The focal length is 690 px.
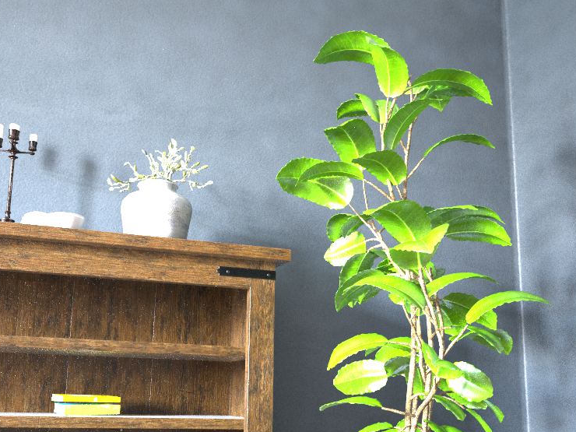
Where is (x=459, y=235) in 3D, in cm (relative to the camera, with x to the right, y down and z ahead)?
(53, 6, 216)

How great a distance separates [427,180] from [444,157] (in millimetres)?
155

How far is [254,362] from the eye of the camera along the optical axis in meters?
2.21

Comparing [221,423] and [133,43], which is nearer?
[221,423]

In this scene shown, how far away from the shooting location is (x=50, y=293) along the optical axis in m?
2.38

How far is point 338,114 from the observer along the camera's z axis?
2469mm

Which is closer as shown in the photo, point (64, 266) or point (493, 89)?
point (64, 266)

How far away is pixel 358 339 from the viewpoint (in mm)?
1979

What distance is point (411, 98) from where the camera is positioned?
2.35m

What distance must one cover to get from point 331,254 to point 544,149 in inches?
50.7

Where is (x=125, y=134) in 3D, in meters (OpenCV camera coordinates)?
(-0.63, -0.32, 2.67)

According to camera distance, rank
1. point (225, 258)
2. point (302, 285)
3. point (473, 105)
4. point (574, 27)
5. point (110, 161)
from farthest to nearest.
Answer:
point (473, 105) → point (574, 27) → point (302, 285) → point (110, 161) → point (225, 258)

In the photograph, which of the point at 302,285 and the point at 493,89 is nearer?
the point at 302,285

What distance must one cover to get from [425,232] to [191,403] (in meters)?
1.08

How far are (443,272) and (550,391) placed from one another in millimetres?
1028

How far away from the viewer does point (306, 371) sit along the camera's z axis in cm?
272

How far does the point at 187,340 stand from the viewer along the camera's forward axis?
2527mm

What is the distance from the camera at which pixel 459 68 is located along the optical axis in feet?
11.1

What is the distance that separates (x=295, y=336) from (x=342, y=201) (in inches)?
27.3

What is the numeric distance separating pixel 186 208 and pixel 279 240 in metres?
0.59

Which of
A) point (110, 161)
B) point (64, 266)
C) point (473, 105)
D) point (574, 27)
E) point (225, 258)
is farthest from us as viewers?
point (473, 105)

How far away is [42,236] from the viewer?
2009mm

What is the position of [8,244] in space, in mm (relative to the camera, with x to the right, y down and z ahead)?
(-832, 82, 2009)
